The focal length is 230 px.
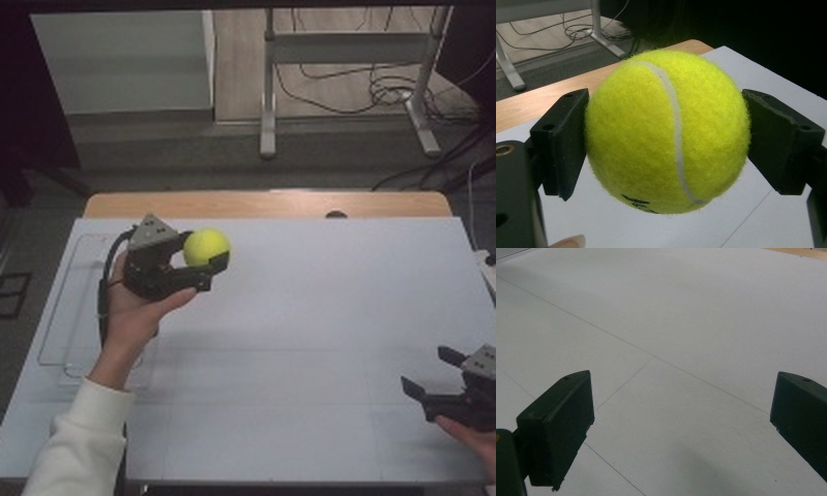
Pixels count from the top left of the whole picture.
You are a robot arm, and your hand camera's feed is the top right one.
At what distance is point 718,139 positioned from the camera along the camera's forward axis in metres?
0.080

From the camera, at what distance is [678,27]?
1.537 meters

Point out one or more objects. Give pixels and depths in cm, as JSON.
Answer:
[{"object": "ball", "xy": [666, 128], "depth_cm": 7.6}]

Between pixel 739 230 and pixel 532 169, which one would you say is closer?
pixel 532 169

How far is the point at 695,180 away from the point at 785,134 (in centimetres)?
3.6

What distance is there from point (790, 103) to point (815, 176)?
0.443 metres

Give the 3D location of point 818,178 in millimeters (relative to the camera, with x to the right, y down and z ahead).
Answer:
(52, 18, 77)

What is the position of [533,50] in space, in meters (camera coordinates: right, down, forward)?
(-1.045, -0.605, 1.775)

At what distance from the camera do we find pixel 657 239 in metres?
0.242

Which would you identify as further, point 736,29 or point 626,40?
point 626,40

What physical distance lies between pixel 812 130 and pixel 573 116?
0.086m

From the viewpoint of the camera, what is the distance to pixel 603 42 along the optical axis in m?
1.942

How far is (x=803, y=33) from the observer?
998 mm

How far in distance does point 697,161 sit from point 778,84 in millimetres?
514

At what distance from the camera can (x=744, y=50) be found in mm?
1296

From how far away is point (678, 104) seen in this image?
7.7 centimetres

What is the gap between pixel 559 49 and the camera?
1.849 metres

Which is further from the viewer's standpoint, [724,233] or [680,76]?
[724,233]
